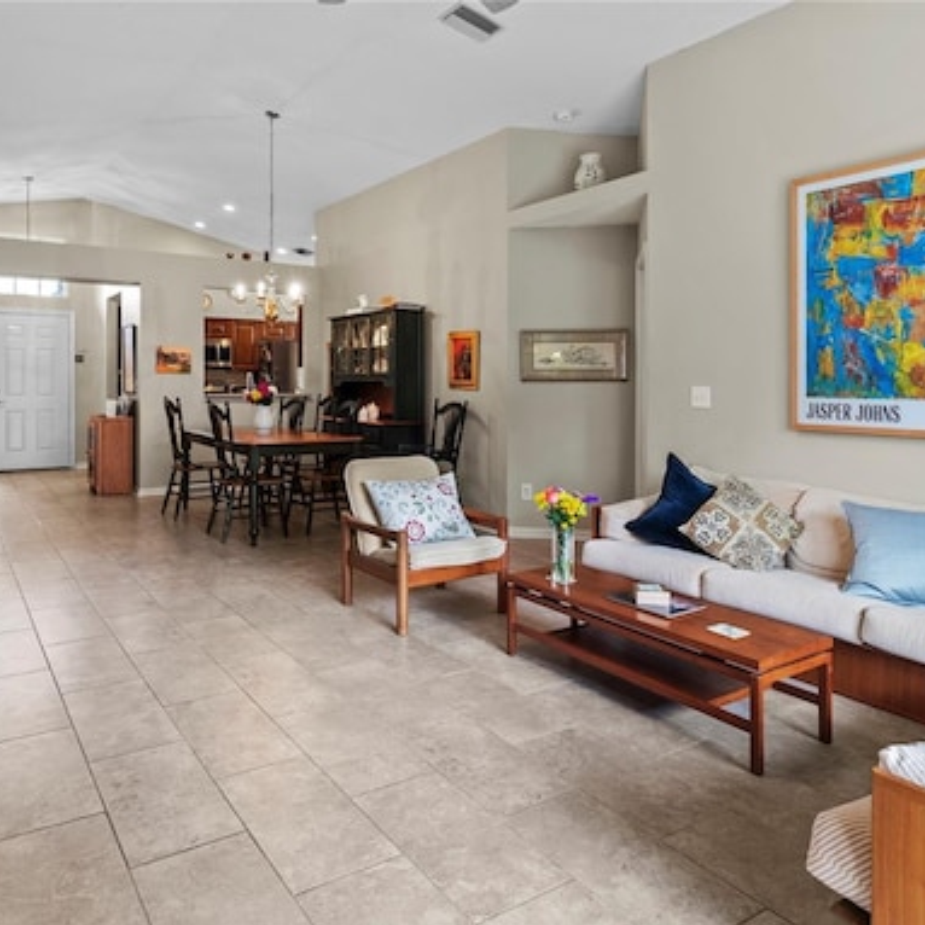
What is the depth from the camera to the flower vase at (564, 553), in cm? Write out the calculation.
Edge pixels: (563, 526), (562, 587)
Real size across the view ≈ 27.4 cm
Size in the image = √((563 − 562)² + (587 − 526)²) = 61 px
Focal length ≈ 800 px
Distance = focal length × real size ÷ size in the image = 800 × 27.4 ÷ 61 = 359.3 cm
